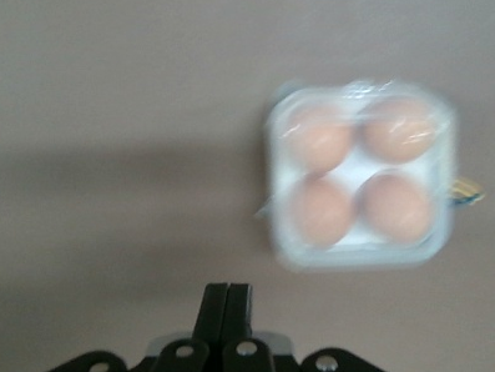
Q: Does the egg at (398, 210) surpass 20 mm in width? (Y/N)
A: Y
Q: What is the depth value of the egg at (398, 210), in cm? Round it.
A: 28
